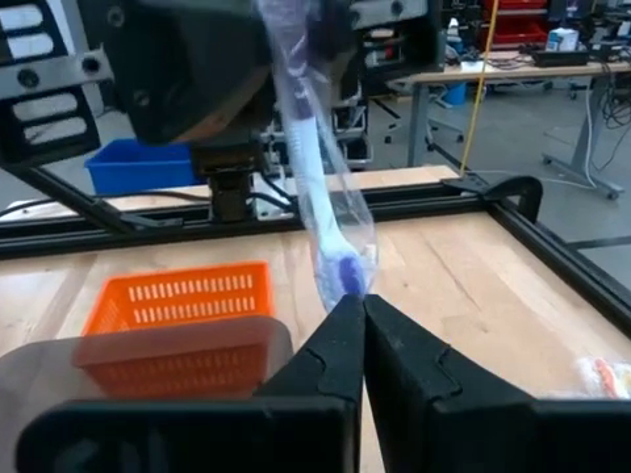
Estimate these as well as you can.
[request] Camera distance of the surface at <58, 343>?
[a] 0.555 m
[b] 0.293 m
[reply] b
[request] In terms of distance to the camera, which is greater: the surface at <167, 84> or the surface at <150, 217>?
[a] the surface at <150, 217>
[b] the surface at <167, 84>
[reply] a
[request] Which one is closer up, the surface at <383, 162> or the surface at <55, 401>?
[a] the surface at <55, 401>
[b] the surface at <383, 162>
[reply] a
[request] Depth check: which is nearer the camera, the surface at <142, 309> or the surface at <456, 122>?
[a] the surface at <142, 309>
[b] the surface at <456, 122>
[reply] a
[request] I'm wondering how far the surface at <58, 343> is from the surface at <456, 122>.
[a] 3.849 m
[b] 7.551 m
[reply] a
